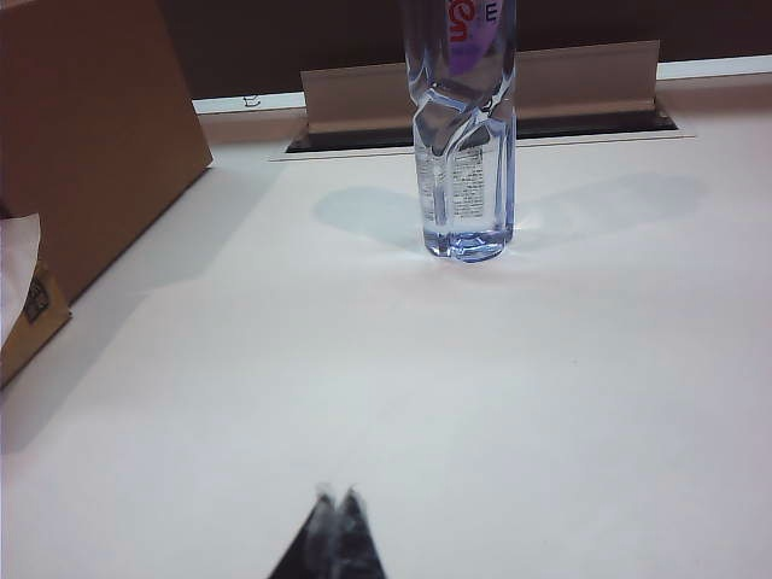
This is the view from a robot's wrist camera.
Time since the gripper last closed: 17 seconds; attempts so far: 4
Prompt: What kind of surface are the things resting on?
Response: A smooth white tabletop

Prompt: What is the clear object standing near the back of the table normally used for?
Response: Holding drinking water

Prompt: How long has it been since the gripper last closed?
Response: It has been 17 seconds since the gripper last closed.

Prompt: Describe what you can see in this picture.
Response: A clear plastic bottle stands on a white table, with a brown cardboard box at the left and the dark tips of a gripper at the bottom.

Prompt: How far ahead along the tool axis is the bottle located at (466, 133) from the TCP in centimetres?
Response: Depth-wise, along the approach, the bottle located at (466, 133) lies in front of the fingers by 25.5 centimeters.

